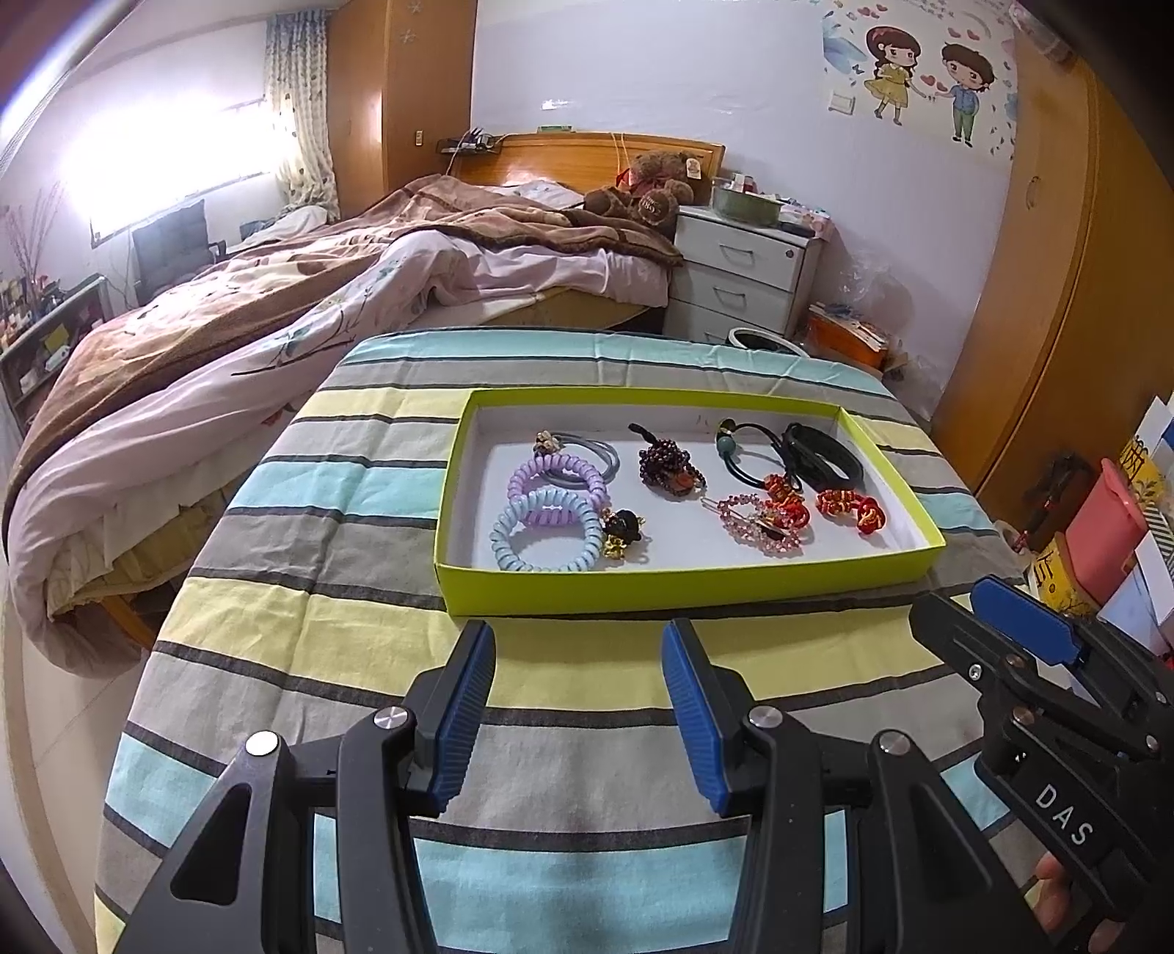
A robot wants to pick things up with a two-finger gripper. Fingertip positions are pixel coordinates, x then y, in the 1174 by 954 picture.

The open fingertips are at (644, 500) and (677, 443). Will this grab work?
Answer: Yes

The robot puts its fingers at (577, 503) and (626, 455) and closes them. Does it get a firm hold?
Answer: No

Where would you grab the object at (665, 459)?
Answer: [[629, 487], [694, 451]]

